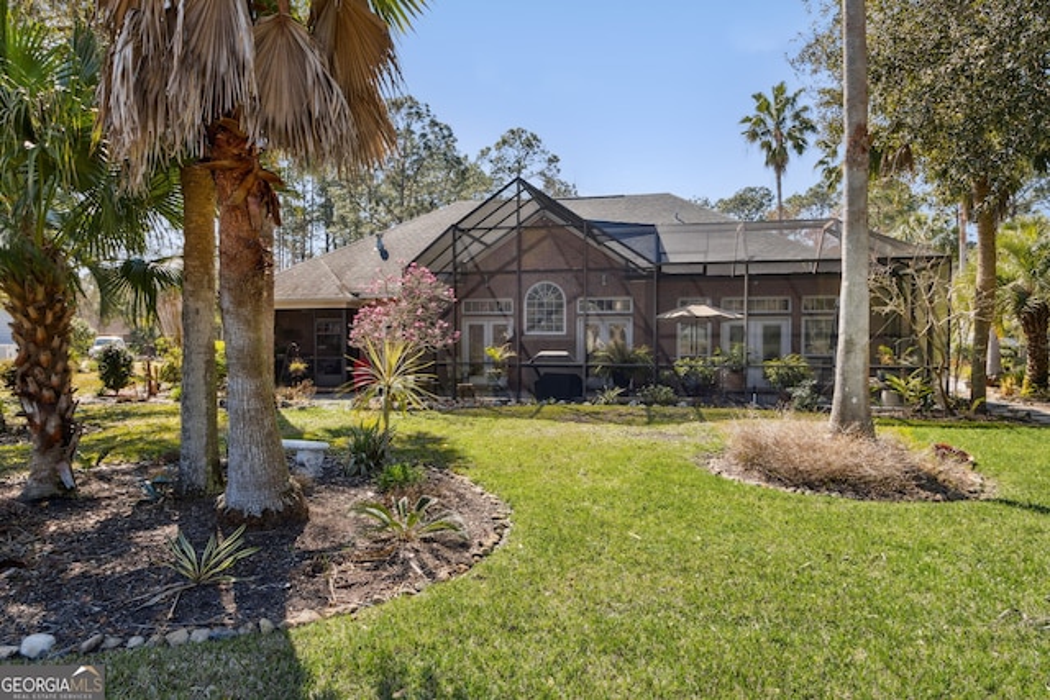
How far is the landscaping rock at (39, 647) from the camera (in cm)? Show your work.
Endpoints: (18, 647), (55, 643)
Real span: about 20.4 cm
Span in the image = sqrt((55 - 18)^2 + (647 - 643)^2) = 37 px
Focal length: about 580 px
Distance from the camera = focal length * real span / span in the image = 580 * 20.4 / 37 = 319.8 cm
